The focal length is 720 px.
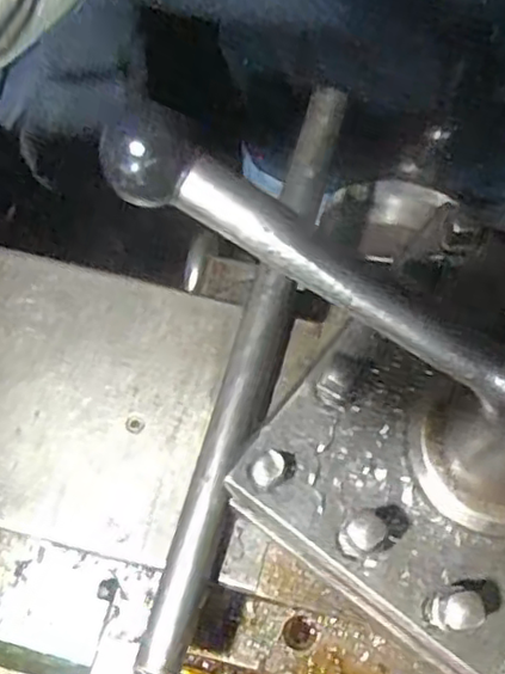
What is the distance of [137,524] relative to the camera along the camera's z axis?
0.339m

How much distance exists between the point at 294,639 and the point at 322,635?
1.5 centimetres

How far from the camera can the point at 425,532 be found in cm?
24.1

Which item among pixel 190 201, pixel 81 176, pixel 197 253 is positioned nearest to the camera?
pixel 190 201

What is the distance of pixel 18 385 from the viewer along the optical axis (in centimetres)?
36.1

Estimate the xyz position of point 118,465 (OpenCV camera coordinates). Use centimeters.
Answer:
(-6.6, 6.3, 34.9)

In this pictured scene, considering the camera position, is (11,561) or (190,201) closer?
(190,201)

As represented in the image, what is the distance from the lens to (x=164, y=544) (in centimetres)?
33.4

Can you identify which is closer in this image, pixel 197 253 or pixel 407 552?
pixel 407 552

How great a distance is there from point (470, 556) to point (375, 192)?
11.59 inches

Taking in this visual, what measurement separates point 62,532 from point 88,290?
12.3 centimetres

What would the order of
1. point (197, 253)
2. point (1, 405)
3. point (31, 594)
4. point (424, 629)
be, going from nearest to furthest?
1. point (424, 629)
2. point (1, 405)
3. point (31, 594)
4. point (197, 253)

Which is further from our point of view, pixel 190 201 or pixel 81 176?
pixel 81 176

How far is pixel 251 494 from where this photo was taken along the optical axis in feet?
0.814

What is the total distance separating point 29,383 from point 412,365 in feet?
0.644

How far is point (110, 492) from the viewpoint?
1.131 ft

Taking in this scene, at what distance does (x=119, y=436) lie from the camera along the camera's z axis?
0.354 metres

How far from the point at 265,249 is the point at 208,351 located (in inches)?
7.16

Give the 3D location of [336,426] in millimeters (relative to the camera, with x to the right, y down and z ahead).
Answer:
(30, 32, 255)

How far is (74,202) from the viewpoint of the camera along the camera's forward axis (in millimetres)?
739

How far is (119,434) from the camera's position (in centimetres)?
35.4

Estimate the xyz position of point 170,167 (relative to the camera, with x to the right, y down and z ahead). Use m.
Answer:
(-0.020, -0.041, 0.185)

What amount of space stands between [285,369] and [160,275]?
16.50 inches
